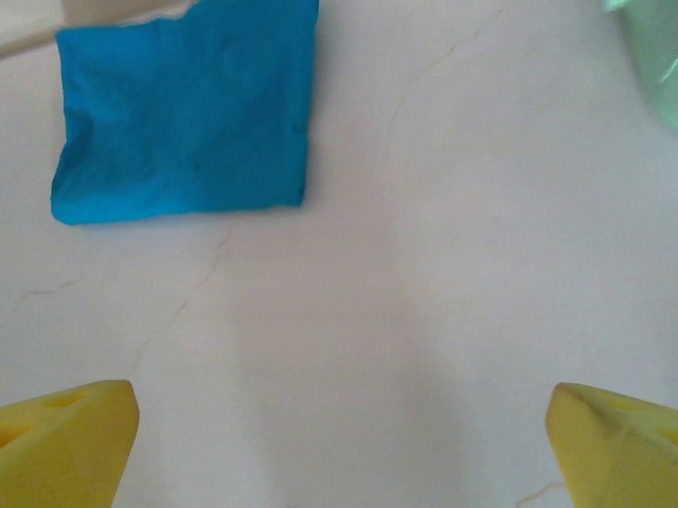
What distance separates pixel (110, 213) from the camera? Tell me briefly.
Maybe 0.348 metres.
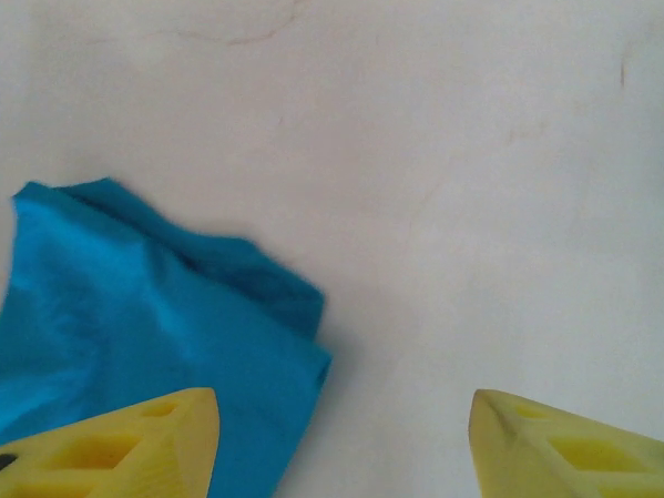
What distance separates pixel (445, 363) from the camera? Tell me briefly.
Maybe 0.257 metres.
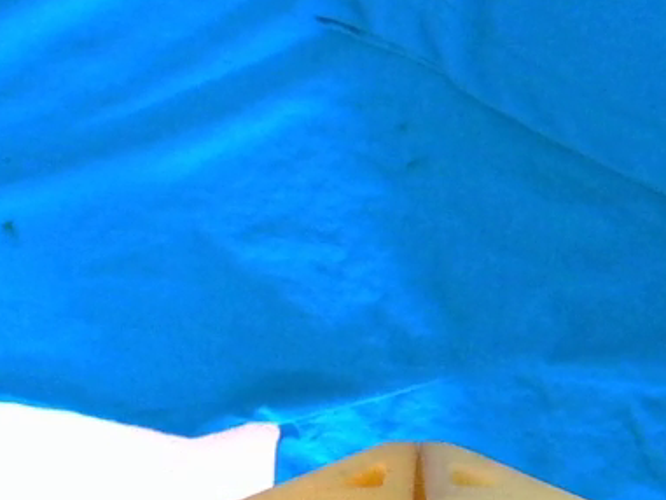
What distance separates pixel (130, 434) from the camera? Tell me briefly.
Maybe 0.315 metres.
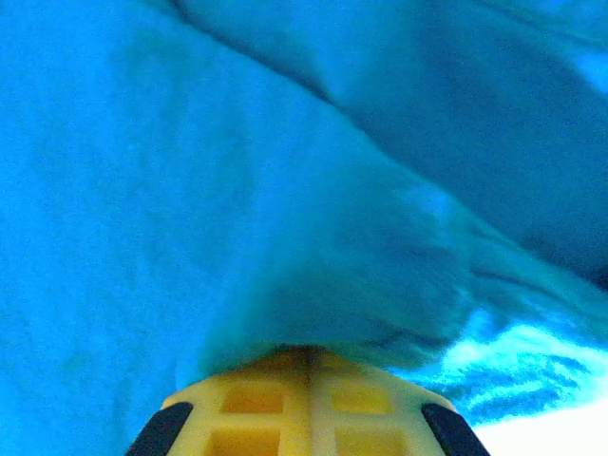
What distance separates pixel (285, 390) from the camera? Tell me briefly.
Maybe 0.069 metres.
